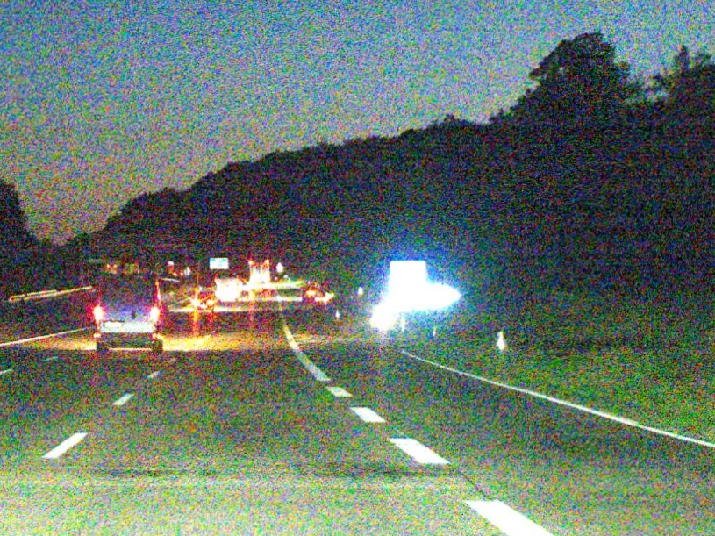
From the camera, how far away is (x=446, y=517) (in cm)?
2266

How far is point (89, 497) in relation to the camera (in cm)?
2455

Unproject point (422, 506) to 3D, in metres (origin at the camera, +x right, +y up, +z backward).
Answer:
(0.52, -1.89, -23.90)

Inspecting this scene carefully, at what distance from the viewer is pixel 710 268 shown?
65146 mm

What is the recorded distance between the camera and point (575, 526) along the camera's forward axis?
2152 centimetres

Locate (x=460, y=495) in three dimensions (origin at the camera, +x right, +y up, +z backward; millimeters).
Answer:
(859, -1891, -25212)

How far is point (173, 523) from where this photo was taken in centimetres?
2183

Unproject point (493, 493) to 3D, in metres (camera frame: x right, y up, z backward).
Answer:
(1.16, -1.91, -25.69)

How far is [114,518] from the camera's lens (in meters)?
22.2

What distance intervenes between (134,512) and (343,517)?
67.9 inches

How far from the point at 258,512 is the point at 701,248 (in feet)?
144

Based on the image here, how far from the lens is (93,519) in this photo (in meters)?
22.0

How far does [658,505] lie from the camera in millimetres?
24318

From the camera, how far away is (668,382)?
1918 inches
